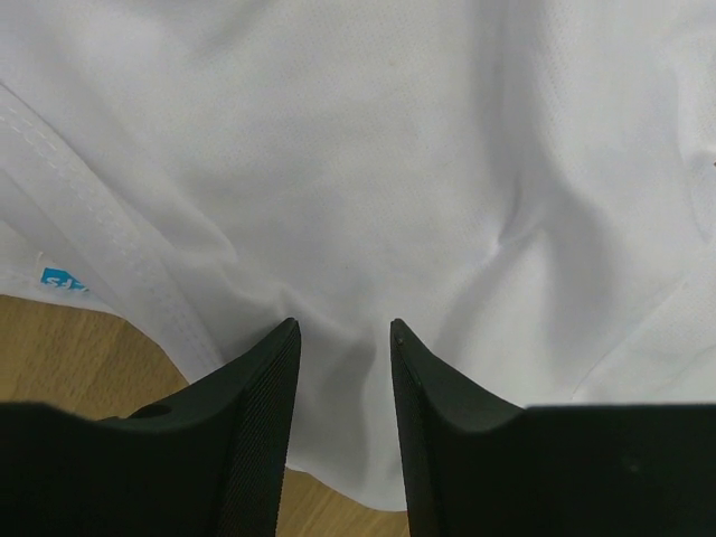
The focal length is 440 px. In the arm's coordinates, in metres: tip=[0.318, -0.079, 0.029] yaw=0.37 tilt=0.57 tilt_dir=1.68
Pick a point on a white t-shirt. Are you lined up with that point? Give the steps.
White t-shirt: at (486, 172)
Going straight down, the gripper lands at: (338, 303)
Offset right in the image ≈ 0.055 m
Offset up in the image ≈ 0.047 m
Image right, in the arm's axes = (cos(yaw), sin(yaw)) = (cos(0.37), sin(0.37)) = (0.932, 0.362)
Image up, in the arm's axes = (-sin(yaw), cos(yaw)) = (-0.362, 0.932)
Move = offset right × image right + offset up × image up = 0.055 × (0.932, 0.362) + 0.047 × (-0.362, 0.932) = (0.034, 0.064) m
New position = tip + move = (0.318, -0.079) + (0.034, 0.064) = (0.352, -0.015) m
Distance to move = √(0.034² + 0.064²) = 0.072 m
Lined up (within 0.02 m)? 0.072 ≥ 0.02, so no
